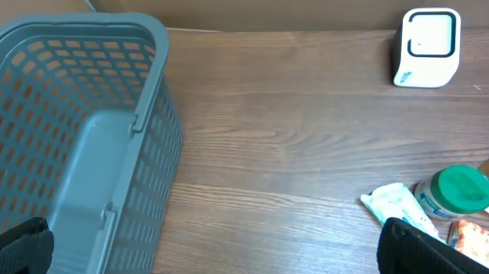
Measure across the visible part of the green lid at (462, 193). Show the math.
Real size: about 6.7 cm
Endpoints: (462, 165), (462, 213)
Size in pixels = 213 - 165 = 48 px
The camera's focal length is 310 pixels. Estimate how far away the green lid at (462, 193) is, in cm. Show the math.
Distance = focal length * real size / size in pixels = 310 * 6.7 / 48 = 43.3 cm
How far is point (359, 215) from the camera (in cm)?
50.7
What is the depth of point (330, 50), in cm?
65.4
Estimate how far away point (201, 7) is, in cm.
72.4
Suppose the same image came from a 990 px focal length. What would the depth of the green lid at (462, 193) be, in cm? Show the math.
Distance = focal length * real size / size in pixels = 990 * 6.7 / 48 = 138.2 cm
